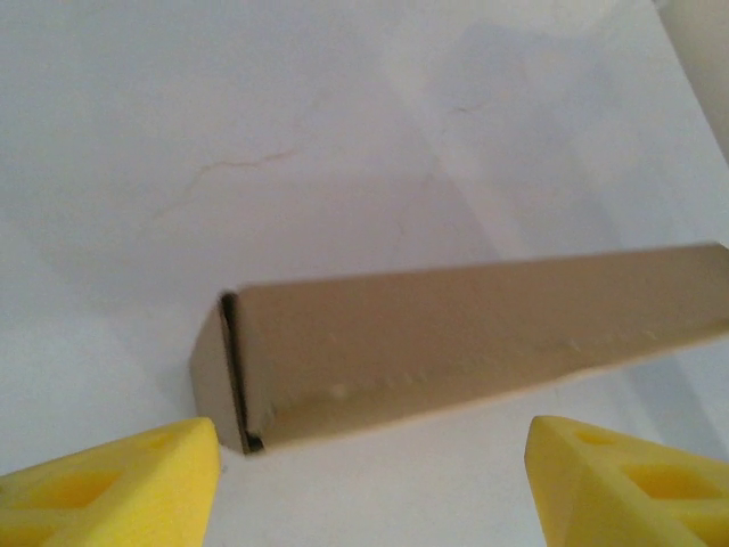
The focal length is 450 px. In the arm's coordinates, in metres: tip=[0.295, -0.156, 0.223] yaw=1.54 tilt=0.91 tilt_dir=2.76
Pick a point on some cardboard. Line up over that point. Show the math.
Cardboard: pixel (312, 359)
Spot straight below the gripper: (306, 444)
Gap right in the image ≈ -0.004 m
Gap up in the image ≈ 0.022 m
Image right, in the arm's axes = (cos(yaw), sin(yaw)) = (cos(1.54), sin(1.54)) = (0.031, 1.000)
Image up, in the arm's axes = (-sin(yaw), cos(yaw)) = (-1.000, 0.031)
Move = gap right × image right + gap up × image up = -0.004 × (0.031, 1.000) + 0.022 × (-1.000, 0.031) = (-0.022, -0.003) m
New position = tip + move = (0.295, -0.156) + (-0.022, -0.003) = (0.273, -0.159) m
Distance to move = √((-0.022)² + (-0.003)²) = 0.022 m
Lined up already (within 0.02 m)? 0.022 ≥ 0.02, so no
